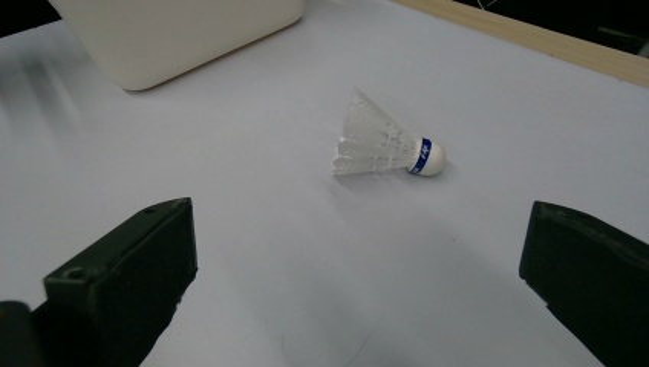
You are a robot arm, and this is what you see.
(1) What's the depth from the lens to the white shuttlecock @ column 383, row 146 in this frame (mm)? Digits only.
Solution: 224
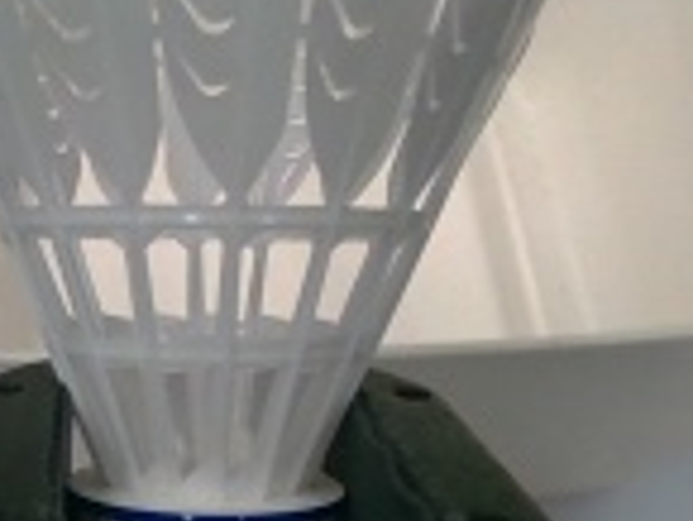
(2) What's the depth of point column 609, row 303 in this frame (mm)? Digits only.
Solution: 359
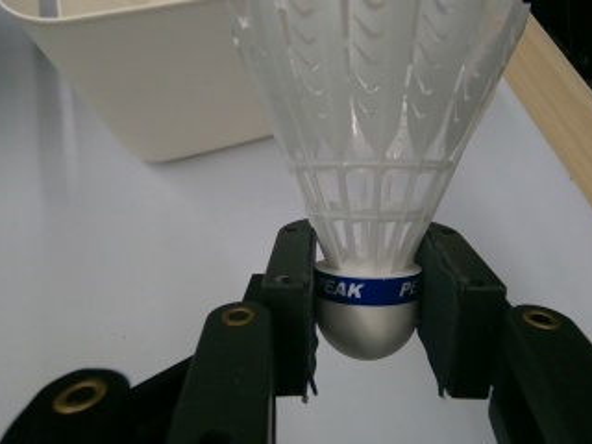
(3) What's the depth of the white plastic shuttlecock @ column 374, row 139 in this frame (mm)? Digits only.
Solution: 73
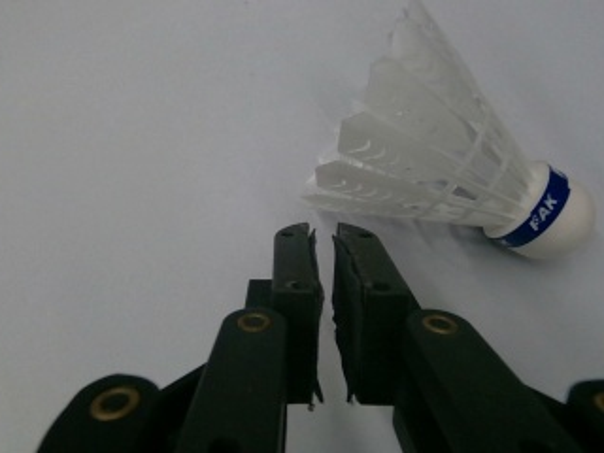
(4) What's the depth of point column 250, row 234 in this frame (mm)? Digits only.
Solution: 139
